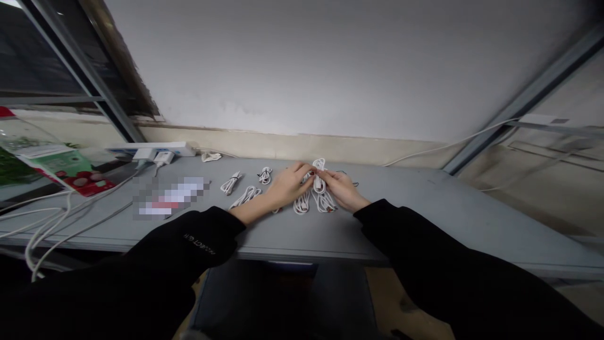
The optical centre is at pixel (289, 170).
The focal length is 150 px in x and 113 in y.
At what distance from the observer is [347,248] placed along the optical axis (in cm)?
26.7

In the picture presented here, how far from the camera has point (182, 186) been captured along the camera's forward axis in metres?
0.355

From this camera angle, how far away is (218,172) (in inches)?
17.87

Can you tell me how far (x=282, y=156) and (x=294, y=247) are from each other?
1.290 feet

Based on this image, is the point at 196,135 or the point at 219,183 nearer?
the point at 219,183

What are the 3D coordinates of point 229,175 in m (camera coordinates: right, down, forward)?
(-0.179, 0.021, 0.441)

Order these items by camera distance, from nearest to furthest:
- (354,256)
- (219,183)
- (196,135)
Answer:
(354,256) → (219,183) → (196,135)

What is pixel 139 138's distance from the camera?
51.8cm

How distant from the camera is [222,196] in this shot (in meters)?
0.354

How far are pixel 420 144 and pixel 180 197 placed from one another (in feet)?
2.411

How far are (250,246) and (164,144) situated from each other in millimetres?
504

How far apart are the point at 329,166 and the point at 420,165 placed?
0.357m

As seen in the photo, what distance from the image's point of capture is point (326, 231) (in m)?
0.290

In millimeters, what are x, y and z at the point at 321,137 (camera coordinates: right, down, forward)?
(107, -147, 507)

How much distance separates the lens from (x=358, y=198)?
0.273m

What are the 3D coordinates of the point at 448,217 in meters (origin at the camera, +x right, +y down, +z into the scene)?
(0.340, 0.134, 0.319)

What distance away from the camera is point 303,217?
0.312 metres

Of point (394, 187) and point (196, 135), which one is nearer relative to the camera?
point (394, 187)

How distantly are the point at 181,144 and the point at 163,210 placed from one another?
29.3 centimetres

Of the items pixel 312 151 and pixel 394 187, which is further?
pixel 312 151

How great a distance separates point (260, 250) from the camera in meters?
0.246

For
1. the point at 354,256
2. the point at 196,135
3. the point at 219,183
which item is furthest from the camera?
the point at 196,135

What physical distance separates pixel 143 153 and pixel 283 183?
1.636ft
